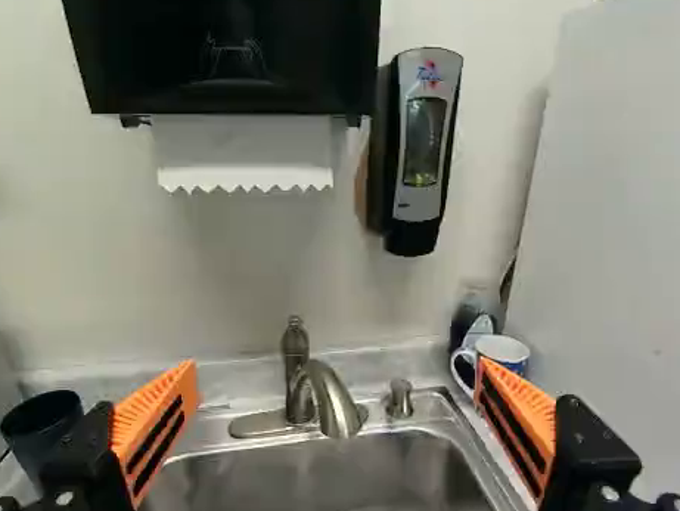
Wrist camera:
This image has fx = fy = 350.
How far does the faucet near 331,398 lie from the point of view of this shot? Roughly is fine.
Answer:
42 cm
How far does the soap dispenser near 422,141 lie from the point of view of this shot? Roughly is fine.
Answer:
54 cm
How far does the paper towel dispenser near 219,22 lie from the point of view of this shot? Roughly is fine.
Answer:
35 cm
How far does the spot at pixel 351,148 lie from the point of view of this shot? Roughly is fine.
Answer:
61 cm
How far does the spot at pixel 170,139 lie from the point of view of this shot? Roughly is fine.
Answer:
40 cm
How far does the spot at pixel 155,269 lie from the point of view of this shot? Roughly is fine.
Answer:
62 cm
